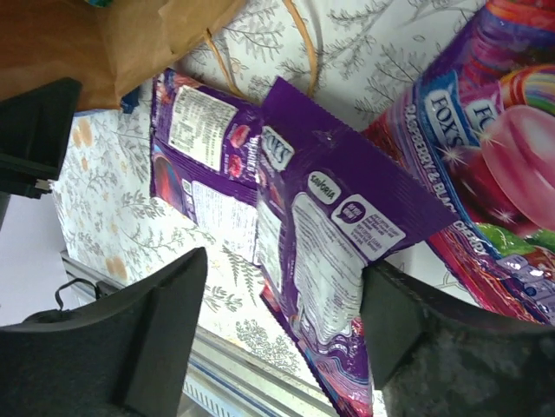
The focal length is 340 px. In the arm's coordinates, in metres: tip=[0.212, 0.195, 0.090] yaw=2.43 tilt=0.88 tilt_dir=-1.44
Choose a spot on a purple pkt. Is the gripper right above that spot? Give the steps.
Purple pkt: at (340, 208)
Where the gripper would land: (371, 209)
Error right in the image ≈ 0.022 m, ignoring height (the point only appears left of the landing spot because of the viewpoint)
Error up in the image ≈ 0.023 m
Image right, in the arm's axes = (cos(yaw), sin(yaw)) = (cos(2.43), sin(2.43)) = (-0.757, 0.653)
Image up, in the arm's axes = (-sin(yaw), cos(yaw)) = (-0.653, -0.757)
Move = error right · image right + error up · image up = 0.022 · (-0.757, 0.653) + 0.023 · (-0.653, -0.757) = (-0.032, -0.003) m
Goal = tip + move = (0.212, 0.195) + (-0.032, -0.003) = (0.180, 0.192) m
Distance to move = √((-0.032)² + (-0.003)²) = 0.032 m
Lined up (within 0.02 m)? 0.032 ≥ 0.02, so no
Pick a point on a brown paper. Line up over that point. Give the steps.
Brown paper: at (110, 48)
Where the gripper would land: (371, 209)
Error right in the image ≈ -0.244 m
Error up in the image ≈ 0.107 m
Image right, in the arm's axes = (cos(yaw), sin(yaw)) = (cos(2.43), sin(2.43)) = (-0.757, 0.653)
Image up, in the arm's axes = (-sin(yaw), cos(yaw)) = (-0.653, -0.757)
Move = error right · image right + error up · image up = -0.244 · (-0.757, 0.653) + 0.107 · (-0.653, -0.757) = (0.115, -0.240) m
Goal = tip + move = (0.212, 0.195) + (0.115, -0.240) = (0.327, -0.045) m
Distance to move = √(0.115² + (-0.240)²) = 0.266 m
Lined up already (within 0.02 m)? 0.266 ≥ 0.02, so no
